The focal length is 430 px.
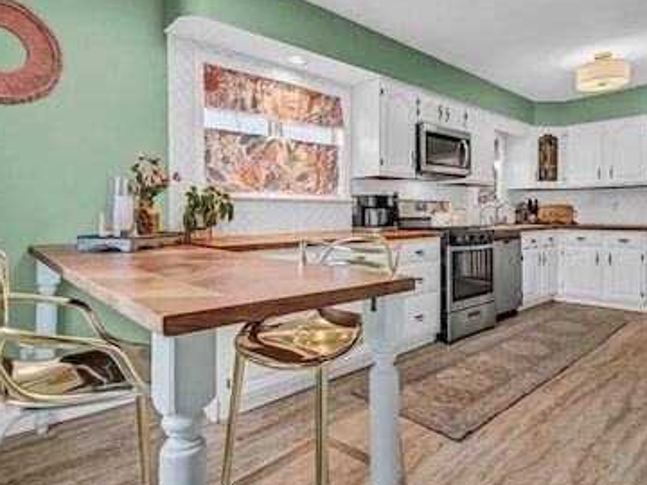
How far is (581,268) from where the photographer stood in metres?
4.65

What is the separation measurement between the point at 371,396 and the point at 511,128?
4.72m

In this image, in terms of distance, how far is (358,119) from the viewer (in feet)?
11.8

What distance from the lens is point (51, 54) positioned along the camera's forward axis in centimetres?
231

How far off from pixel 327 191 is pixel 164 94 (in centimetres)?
144

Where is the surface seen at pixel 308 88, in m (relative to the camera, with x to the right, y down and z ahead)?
(-0.10, -1.24, 3.35)

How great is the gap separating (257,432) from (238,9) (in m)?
2.32

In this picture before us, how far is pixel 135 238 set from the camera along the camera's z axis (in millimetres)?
2176

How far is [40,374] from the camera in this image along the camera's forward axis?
127 centimetres

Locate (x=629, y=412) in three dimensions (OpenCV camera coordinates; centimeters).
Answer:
(164, 89, 224)

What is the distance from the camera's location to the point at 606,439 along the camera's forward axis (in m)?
2.01

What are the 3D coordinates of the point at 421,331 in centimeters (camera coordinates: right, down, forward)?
(78, 66, 335)

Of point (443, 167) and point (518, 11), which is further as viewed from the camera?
point (443, 167)

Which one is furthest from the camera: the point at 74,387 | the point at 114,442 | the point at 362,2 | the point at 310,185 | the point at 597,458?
the point at 310,185

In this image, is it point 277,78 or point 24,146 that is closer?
point 24,146

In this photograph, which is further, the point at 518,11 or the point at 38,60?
the point at 518,11

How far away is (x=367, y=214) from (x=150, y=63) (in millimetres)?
1986

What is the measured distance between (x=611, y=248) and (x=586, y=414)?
286 centimetres

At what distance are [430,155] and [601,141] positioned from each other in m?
2.44

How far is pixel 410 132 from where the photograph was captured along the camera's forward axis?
3720 millimetres

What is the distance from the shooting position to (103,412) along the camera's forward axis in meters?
2.56

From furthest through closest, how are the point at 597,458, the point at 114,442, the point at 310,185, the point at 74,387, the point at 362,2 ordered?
1. the point at 310,185
2. the point at 362,2
3. the point at 114,442
4. the point at 597,458
5. the point at 74,387

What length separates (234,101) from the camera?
299cm
